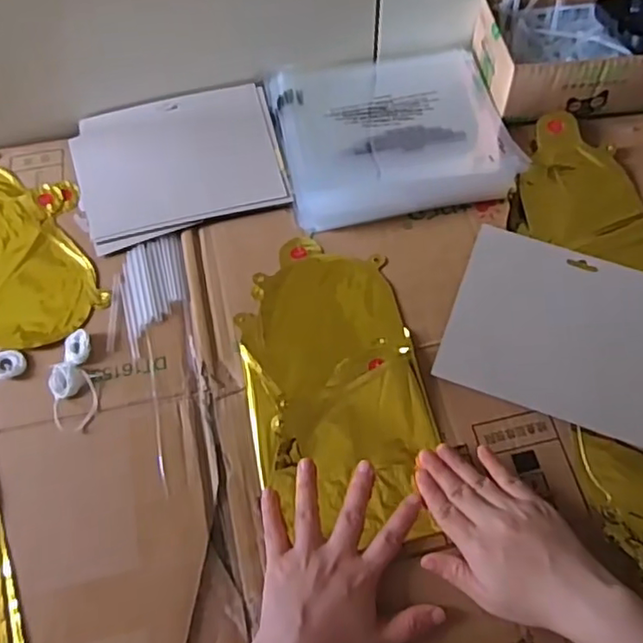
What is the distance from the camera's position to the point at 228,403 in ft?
1.72

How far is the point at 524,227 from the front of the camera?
591mm

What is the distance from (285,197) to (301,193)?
1.7 cm

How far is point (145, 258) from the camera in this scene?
592 millimetres

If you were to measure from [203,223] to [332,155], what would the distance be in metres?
0.15

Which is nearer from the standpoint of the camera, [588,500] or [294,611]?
[294,611]

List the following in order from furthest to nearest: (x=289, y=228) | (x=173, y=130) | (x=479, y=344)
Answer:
(x=173, y=130) → (x=289, y=228) → (x=479, y=344)

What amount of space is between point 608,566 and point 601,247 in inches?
11.19

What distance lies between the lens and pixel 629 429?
1.649ft

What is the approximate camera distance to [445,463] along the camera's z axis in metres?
0.49

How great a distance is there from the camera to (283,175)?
2.058ft

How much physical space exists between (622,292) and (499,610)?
0.983 feet

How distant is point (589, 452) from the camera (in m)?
0.49

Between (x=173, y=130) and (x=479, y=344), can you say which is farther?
(x=173, y=130)

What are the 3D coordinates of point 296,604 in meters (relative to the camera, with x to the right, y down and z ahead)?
(-0.018, 0.195, 0.423)

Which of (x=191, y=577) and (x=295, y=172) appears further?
(x=295, y=172)

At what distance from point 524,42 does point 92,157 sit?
47.8 cm

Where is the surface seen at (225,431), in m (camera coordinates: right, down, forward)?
(-0.080, 0.092, 0.512)

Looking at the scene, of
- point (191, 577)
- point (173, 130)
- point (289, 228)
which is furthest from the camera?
point (173, 130)

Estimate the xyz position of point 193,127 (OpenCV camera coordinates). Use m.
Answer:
(-0.141, -0.213, 0.674)

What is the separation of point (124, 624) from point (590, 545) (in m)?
0.35

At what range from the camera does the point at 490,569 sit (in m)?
0.43

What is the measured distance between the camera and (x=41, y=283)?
0.58 m
